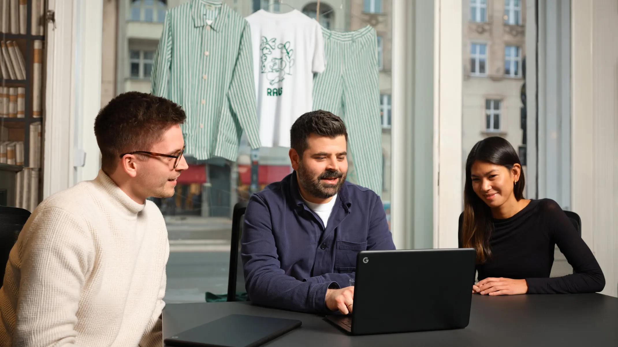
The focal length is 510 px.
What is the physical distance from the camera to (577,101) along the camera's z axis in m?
3.17

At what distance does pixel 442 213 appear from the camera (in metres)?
2.99

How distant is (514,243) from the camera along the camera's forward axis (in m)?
1.89

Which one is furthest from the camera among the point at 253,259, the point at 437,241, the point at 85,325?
the point at 437,241

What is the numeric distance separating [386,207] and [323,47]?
3.53 ft

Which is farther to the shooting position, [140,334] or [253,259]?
[253,259]

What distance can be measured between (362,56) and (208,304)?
84.4 inches

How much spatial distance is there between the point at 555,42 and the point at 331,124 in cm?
232

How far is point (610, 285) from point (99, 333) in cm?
308

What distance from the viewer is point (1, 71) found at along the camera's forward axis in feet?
8.12

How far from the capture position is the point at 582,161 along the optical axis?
124 inches

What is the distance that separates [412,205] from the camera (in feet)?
10.4

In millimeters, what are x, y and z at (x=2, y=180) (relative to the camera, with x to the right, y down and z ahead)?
(-1426, 34, 2359)

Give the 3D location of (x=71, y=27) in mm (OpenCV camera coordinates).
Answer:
(-1213, -748, 2594)

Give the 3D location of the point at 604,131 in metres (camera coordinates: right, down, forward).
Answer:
(1.85, -0.26, 3.16)

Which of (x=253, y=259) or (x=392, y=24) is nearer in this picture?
(x=253, y=259)

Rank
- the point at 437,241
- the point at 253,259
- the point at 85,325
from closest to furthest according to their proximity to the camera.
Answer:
the point at 85,325
the point at 253,259
the point at 437,241

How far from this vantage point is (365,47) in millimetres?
3127

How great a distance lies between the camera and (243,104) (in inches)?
115

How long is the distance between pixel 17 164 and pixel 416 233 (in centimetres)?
224

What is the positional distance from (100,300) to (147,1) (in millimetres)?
2298

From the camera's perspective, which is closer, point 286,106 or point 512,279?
point 512,279

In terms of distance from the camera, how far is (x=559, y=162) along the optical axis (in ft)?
10.8
